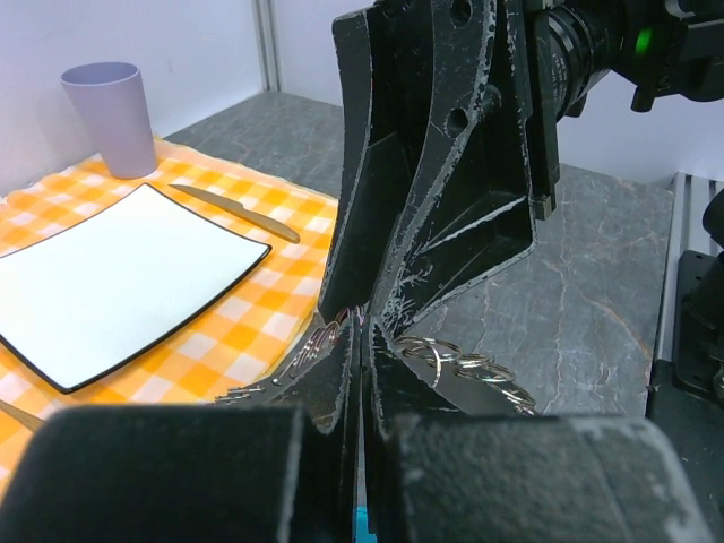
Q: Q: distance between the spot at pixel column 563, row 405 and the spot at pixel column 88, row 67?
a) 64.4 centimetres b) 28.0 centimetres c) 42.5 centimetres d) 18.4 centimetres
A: a) 64.4 centimetres
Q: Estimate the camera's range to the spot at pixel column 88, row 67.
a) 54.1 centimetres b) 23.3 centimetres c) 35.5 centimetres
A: a) 54.1 centimetres
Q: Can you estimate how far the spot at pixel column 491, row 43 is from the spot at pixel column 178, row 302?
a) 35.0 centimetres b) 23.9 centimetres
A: a) 35.0 centimetres
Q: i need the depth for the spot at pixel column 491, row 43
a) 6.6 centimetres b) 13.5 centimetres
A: b) 13.5 centimetres
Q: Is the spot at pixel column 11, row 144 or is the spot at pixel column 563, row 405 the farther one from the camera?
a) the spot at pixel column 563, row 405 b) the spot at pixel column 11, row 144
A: b) the spot at pixel column 11, row 144
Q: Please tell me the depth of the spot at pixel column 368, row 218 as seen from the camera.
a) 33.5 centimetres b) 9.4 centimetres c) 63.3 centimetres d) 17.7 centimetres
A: d) 17.7 centimetres
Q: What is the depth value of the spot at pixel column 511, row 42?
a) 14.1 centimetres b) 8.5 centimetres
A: a) 14.1 centimetres
